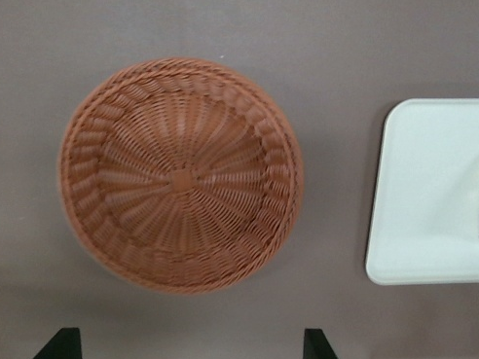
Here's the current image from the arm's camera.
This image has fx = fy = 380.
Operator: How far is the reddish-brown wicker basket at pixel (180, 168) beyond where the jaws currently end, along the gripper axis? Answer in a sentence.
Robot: Only counting the approach direction, the reddish-brown wicker basket at pixel (180, 168) is forward of the fingertip plane by 34.2 cm.
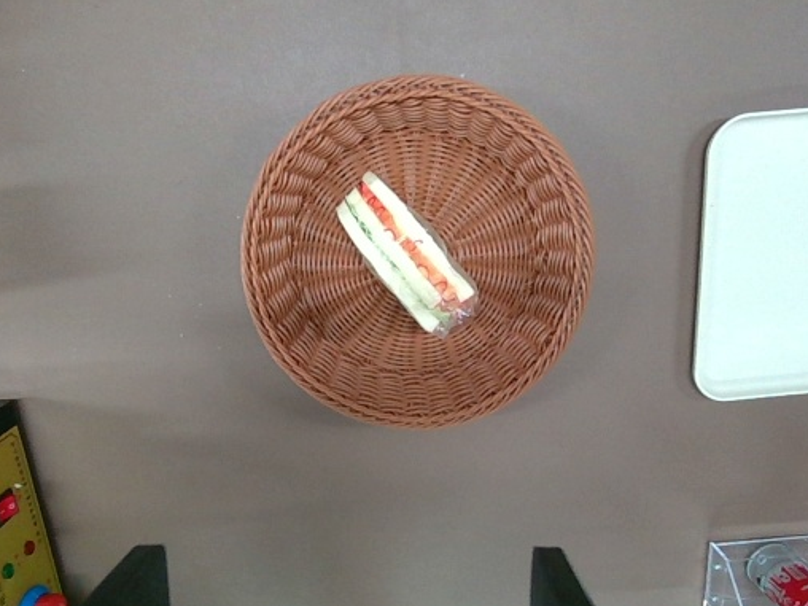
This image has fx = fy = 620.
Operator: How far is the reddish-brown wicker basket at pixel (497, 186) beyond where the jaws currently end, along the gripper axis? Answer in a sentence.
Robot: Only counting the approach direction, the reddish-brown wicker basket at pixel (497, 186) is forward of the fingertip plane by 39.5 cm.
